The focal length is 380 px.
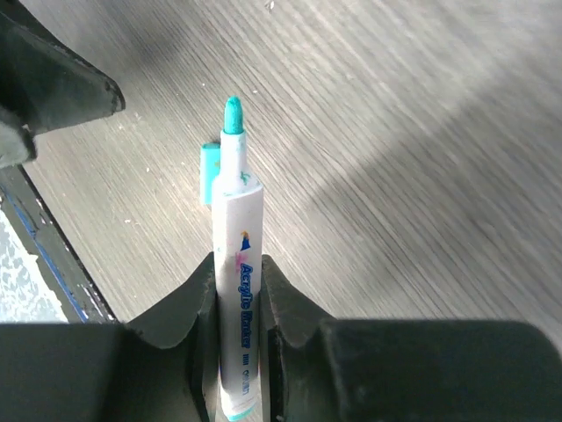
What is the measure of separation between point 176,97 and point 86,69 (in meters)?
0.05

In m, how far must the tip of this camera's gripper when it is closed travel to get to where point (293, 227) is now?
0.04

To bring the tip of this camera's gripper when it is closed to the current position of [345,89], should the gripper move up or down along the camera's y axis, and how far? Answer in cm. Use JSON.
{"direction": "up", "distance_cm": 6.6}

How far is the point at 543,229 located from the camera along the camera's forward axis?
12.7 centimetres

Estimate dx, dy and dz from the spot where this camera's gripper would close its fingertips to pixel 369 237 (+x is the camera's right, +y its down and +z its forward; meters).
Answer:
(0.054, -0.009, 0.015)

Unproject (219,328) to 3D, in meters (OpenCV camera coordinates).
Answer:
(-0.018, 0.034, 0.107)

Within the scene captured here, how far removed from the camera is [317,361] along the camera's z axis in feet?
0.13

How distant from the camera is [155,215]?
25.1cm

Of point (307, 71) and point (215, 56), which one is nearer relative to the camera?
point (307, 71)

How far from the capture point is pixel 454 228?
14.2cm

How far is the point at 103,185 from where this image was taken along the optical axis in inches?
11.01

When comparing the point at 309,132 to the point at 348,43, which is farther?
the point at 309,132

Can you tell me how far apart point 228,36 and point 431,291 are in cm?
13.9

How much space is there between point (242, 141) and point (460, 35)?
0.08 meters

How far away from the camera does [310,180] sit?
0.17 m

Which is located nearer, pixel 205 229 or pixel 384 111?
pixel 384 111

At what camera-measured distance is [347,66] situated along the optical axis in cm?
14.5

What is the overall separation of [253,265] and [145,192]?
175 mm

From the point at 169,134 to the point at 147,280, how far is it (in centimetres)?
12.8

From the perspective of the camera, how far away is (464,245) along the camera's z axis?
142 mm

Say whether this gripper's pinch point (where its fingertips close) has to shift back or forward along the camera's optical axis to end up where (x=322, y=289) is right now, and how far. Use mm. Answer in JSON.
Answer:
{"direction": "forward", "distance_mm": 39}

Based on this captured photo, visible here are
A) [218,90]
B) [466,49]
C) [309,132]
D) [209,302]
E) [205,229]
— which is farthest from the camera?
[205,229]

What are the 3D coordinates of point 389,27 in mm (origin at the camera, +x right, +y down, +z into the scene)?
(36, -62, 133)

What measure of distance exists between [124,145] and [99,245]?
0.377 ft

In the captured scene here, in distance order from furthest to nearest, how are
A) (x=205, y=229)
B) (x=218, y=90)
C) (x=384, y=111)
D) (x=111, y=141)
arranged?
(x=111, y=141) → (x=205, y=229) → (x=218, y=90) → (x=384, y=111)

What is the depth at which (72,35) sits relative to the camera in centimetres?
24.0

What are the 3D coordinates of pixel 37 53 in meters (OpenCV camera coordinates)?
(-0.112, -0.073, 0.164)
